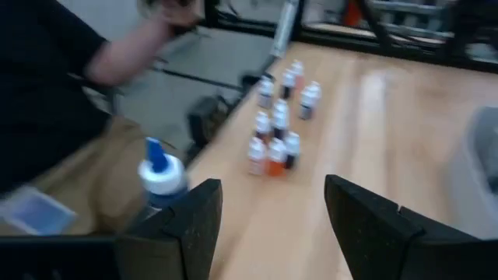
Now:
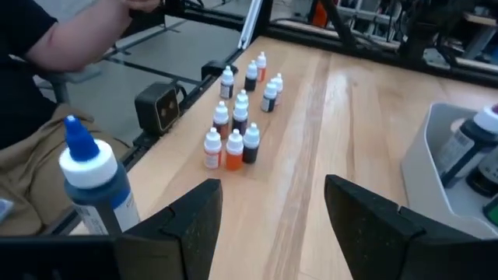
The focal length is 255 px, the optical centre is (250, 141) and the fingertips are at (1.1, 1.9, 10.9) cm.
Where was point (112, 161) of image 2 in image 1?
[180, 172]
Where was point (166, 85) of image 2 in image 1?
[209, 97]
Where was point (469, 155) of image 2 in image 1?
out of view
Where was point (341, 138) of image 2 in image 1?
[379, 142]
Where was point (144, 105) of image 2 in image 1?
[193, 118]
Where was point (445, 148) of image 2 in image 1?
[489, 151]
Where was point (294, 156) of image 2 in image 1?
[333, 161]
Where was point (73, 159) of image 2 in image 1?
[152, 171]
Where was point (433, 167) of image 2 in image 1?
[476, 172]
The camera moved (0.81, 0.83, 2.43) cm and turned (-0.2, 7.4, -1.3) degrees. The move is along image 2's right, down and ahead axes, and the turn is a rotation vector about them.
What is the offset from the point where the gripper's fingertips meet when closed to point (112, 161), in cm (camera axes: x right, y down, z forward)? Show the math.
Match in image 1: (180, 172)
Lens distortion: small
Corrected for the turn = (180, 172) rotated by (0.2, -7.4, 1.3) degrees = (142, 170)
Shift in x = 142 - 112 = 30 px
Pixels from centre = 142 - 250 = -108 px
Depth = (focal length × move right - pixels from centre × move ahead) / shift = (255 × 0.81 - (-108) × 2.43) / 30 = (206.55 - (-262.44)) / 30 = 468.99 / 30 = 15.6 cm
Right of the camera = (x - centre x) × depth / focal length = (112 - 250) × 15.6 / 255 = -8.4 cm
Down from the camera = (y - centre y) × depth / focal length = (161 - 141) × 15.6 / 255 = 1.2 cm
Offset = (right, down, depth) - fingertips = (-8.4, 1.2, 15.6) - (1.1, 1.9, 10.9) = (-9.5, -0.7, 4.7) cm
Is that point where the fingertips would close? no
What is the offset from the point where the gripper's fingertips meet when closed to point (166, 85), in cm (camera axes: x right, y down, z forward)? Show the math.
Match in image 1: (209, 97)
Lens distortion: small
Corrected for the turn = (209, 97) rotated by (0.2, -7.4, 1.3) degrees = (175, 93)
Shift in x = 175 - 166 = 9 px, too small to triangulate
Depth by eye ≈ 30.0 cm
Right of the camera = (x - centre x) × depth / focal length = (166 - 250) × 30.0 / 255 = -9.9 cm
Down from the camera = (y - centre y) × depth / focal length = (85 - 141) × 30.0 / 255 = -6.6 cm
Offset = (right, down, depth) - fingertips = (-9.9, -6.6, 30.0) - (1.1, 1.9, 10.9) = (-11.0, -8.5, 19.1) cm
Is that point where the fingertips would close? no
